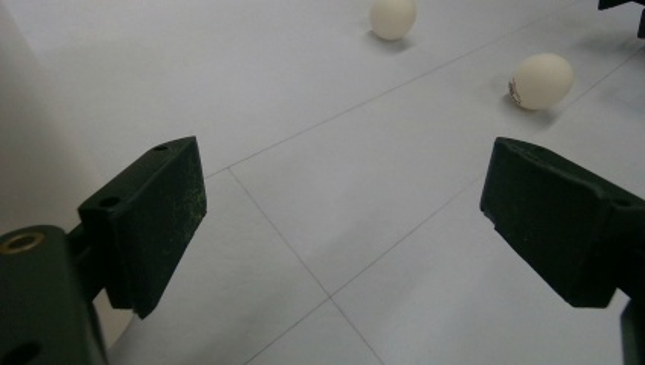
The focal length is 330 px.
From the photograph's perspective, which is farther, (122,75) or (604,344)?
(122,75)

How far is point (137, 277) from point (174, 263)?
0.01 m

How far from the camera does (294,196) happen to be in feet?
0.59

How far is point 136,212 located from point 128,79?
7.91 inches

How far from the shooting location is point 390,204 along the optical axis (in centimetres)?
18.6

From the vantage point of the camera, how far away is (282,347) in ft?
0.44

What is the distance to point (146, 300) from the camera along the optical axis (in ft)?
0.23

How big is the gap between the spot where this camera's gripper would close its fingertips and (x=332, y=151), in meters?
0.10

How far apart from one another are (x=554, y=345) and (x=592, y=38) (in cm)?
35.6

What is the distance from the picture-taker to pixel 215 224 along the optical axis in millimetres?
165

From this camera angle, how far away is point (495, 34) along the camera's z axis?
33.1 centimetres

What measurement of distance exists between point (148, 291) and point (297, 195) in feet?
0.38

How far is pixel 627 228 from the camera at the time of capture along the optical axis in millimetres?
63

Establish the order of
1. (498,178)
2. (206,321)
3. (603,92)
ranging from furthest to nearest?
(603,92) → (206,321) → (498,178)

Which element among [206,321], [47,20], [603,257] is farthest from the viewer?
[47,20]

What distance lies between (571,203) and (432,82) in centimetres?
21.6

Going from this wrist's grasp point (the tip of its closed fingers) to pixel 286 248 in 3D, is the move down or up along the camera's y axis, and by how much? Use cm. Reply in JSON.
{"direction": "down", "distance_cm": 3.7}

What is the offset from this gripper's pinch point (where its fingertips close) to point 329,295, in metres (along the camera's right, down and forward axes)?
(-0.001, 0.056, 0.042)

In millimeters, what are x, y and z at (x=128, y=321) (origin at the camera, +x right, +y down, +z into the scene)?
(-79, 56, 133)

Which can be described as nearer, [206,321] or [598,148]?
[206,321]

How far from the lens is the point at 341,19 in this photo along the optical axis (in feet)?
1.03

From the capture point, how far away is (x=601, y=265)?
0.218ft

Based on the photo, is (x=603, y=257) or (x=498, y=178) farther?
(x=498, y=178)

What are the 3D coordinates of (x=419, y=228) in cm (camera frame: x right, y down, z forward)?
(5.2, 2.5, 17.8)

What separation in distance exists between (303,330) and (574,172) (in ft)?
0.37

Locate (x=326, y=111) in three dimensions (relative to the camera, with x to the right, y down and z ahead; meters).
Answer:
(0.003, -0.049, 0.228)

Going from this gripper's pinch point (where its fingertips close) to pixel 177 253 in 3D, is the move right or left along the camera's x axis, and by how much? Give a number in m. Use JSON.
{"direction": "left", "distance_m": 0.041}
